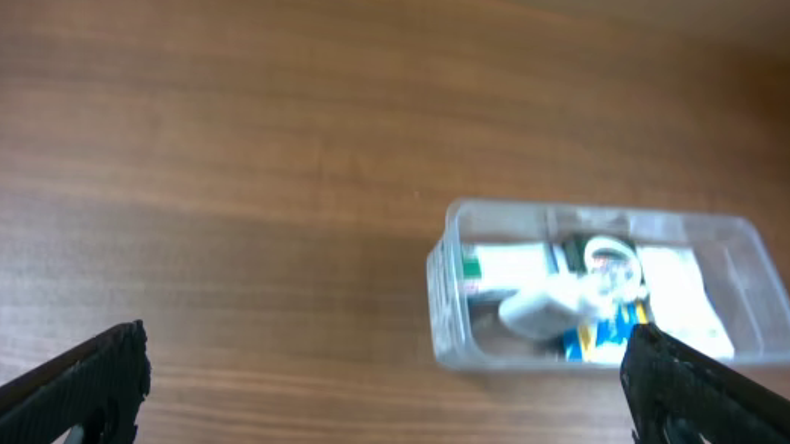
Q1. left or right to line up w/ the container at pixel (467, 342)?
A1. right

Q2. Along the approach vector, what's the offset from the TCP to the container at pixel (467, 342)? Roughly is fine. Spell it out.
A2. two hundred eight millimetres

